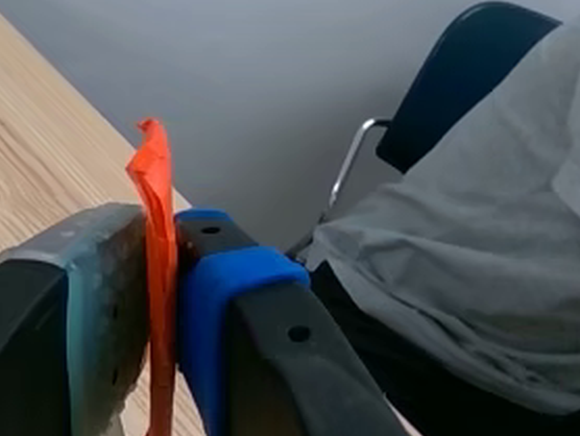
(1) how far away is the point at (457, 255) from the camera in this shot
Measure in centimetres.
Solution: 77.5 cm.
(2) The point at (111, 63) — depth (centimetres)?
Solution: Its depth is about 98.6 cm.
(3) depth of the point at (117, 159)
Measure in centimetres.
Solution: The depth is 62.2 cm.
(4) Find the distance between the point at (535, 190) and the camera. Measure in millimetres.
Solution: The camera is 740 mm from the point at (535, 190).
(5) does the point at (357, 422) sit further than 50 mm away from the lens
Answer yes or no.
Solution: yes
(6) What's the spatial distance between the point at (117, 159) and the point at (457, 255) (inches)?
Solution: Straight line: 13.2 in.
